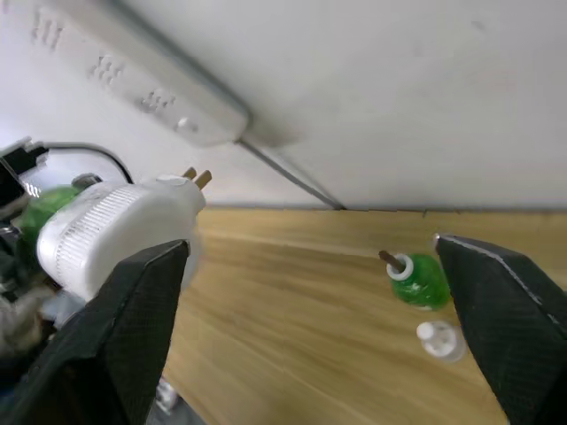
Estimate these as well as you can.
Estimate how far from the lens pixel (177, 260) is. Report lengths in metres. Maybe 0.094 m.
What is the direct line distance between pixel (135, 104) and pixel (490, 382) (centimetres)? Close to 31.1 cm.
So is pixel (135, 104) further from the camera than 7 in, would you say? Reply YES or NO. YES
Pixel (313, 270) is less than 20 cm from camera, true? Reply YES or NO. NO
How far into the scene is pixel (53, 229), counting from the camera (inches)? Close to 5.6 in.
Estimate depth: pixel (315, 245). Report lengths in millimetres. Close to 428 mm.
